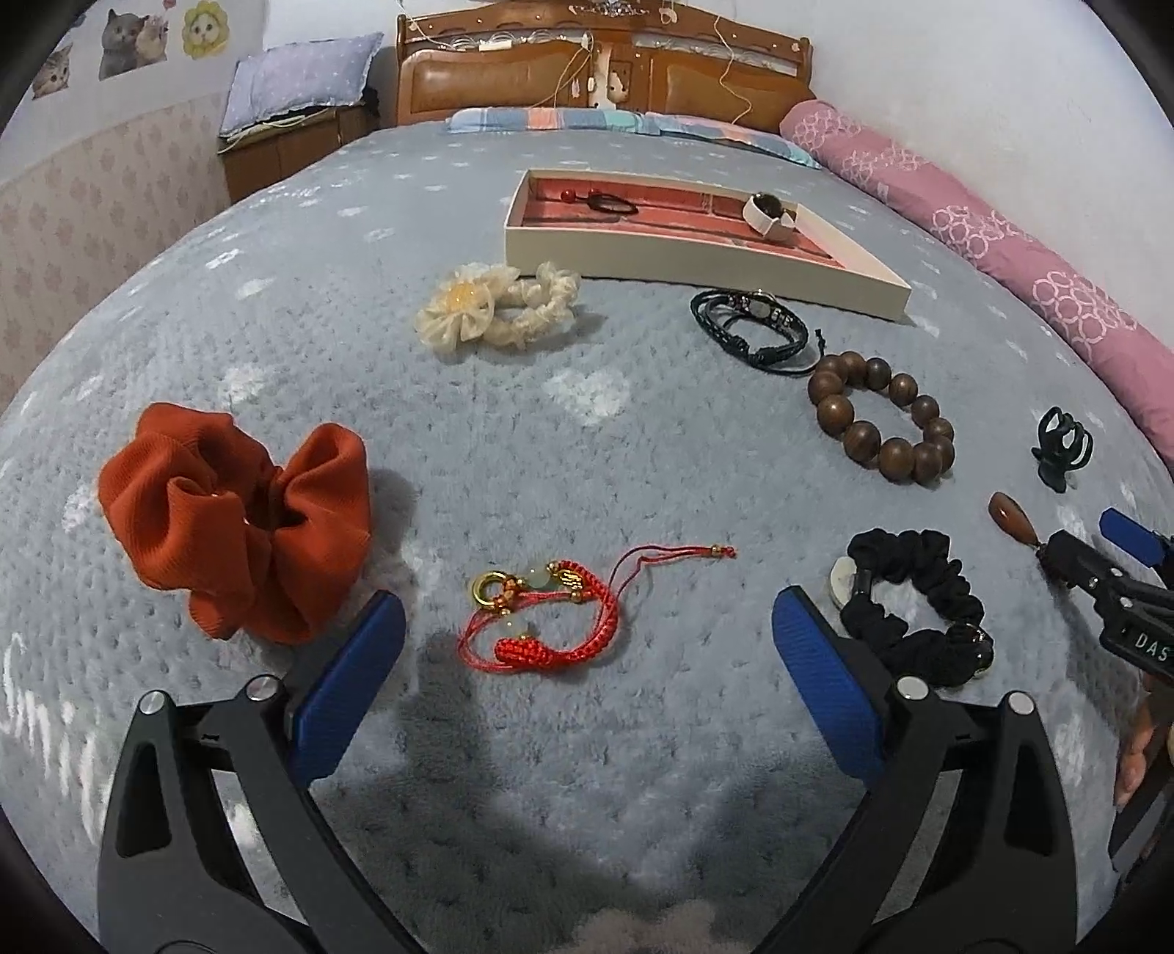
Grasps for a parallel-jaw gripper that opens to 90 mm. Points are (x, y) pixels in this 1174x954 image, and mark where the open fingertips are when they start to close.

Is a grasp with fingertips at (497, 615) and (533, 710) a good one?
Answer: Yes

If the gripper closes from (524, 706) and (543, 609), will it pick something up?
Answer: Yes

